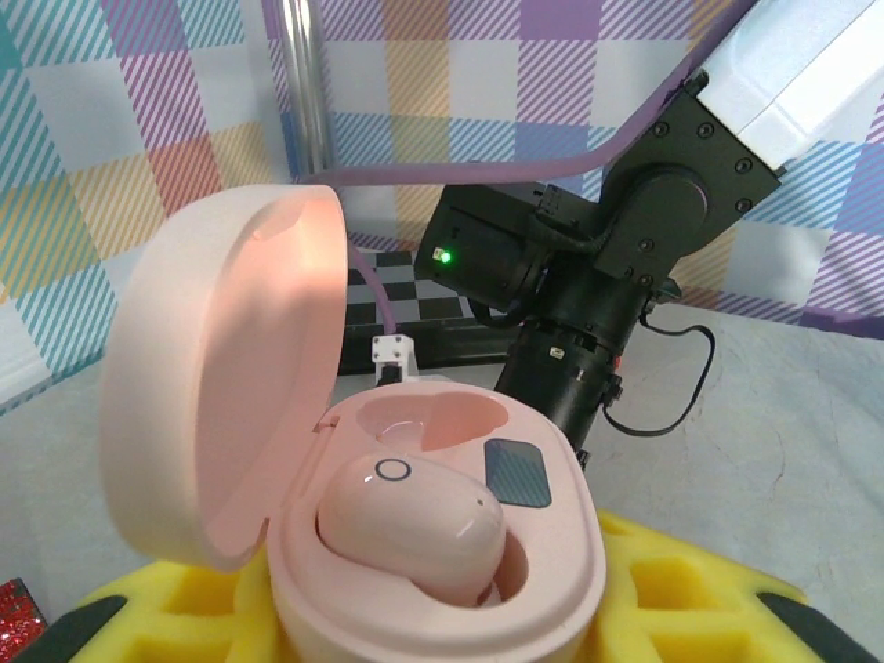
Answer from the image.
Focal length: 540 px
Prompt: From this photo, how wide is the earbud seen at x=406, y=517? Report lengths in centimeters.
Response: 1.4

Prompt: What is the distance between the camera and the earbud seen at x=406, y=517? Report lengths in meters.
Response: 0.059

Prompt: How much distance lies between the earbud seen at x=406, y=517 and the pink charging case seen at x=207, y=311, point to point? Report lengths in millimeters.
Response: 30

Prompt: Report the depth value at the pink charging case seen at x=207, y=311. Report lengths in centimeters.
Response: 5.1

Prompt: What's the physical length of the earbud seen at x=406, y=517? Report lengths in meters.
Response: 0.021

